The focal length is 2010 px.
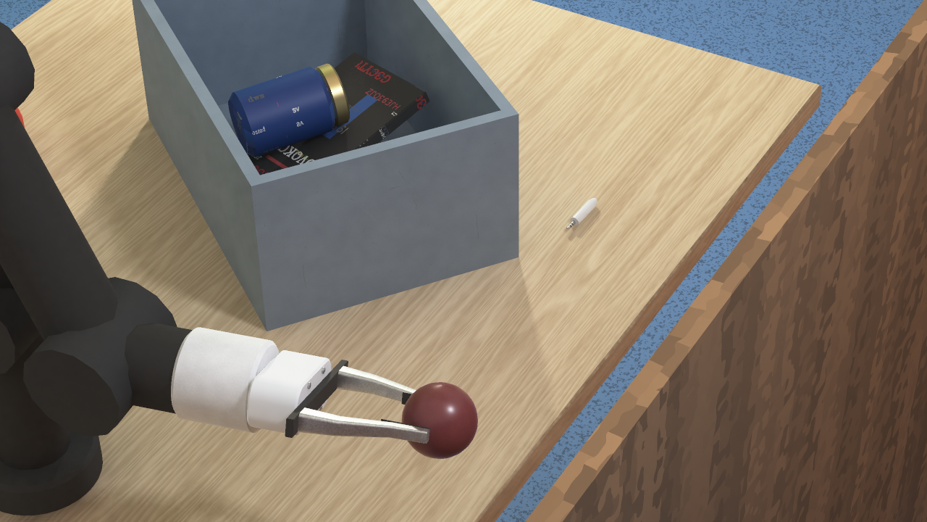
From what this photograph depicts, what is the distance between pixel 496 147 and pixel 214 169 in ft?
0.887

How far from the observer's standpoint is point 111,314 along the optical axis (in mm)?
1522

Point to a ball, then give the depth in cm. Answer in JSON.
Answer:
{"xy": [442, 419], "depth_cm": 146.5}

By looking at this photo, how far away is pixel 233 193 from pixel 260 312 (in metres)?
0.118

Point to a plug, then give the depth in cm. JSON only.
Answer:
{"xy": [582, 212], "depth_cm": 199.6}

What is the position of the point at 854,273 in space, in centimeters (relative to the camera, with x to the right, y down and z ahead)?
(32.9, 1.1, 169.2)

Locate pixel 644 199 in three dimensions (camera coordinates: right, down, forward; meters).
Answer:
(0.182, -0.062, 2.027)

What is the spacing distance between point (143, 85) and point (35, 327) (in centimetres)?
65.1

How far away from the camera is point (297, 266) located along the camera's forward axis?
1849 millimetres

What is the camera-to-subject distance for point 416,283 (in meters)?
1.923

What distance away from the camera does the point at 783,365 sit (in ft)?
5.189

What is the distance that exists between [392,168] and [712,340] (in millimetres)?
514

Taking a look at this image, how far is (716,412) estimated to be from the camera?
1.458 meters

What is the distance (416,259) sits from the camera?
6.248ft

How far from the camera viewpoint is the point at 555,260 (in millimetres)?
1954

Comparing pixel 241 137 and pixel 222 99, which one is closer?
pixel 241 137

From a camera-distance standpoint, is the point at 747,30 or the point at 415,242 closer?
the point at 415,242

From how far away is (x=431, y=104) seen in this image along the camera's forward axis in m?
2.043

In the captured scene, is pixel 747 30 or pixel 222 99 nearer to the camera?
pixel 222 99
